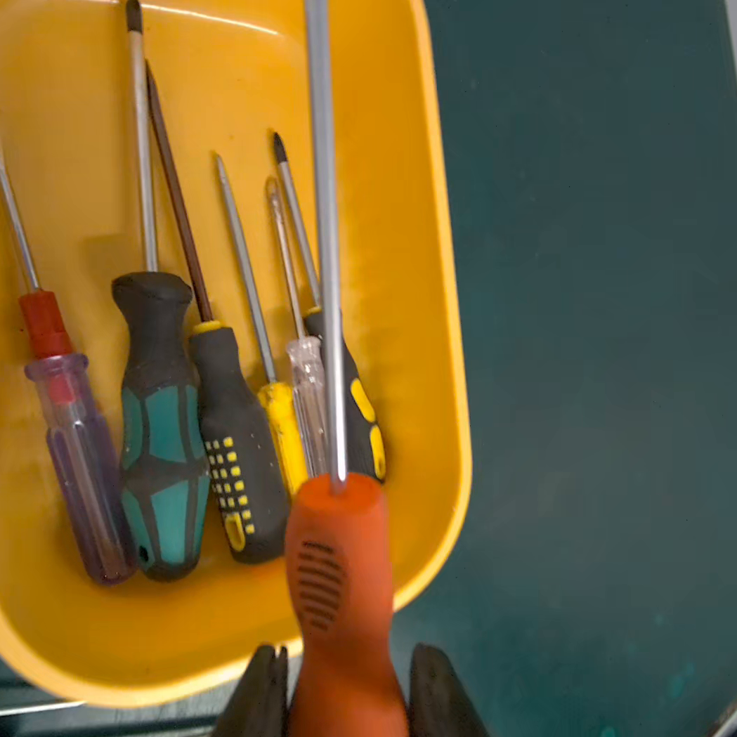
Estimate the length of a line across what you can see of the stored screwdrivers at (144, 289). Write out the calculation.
True size ≈ 2.7 cm
Opposite edges: (112, 291), (188, 288)
Size in the image = √((188 - 112)² + (291 - 288)²) = 76 px
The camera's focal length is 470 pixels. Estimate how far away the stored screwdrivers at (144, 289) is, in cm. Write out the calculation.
Distance = focal length × true size / size in the image = 470 × 2.7 / 76 = 16.7 cm
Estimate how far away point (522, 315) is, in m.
0.280
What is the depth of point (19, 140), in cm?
16.8
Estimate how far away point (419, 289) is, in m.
0.188
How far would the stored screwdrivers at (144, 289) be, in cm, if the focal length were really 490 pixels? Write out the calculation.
Distance = focal length × true size / size in the image = 490 × 2.7 / 76 = 17.4 cm
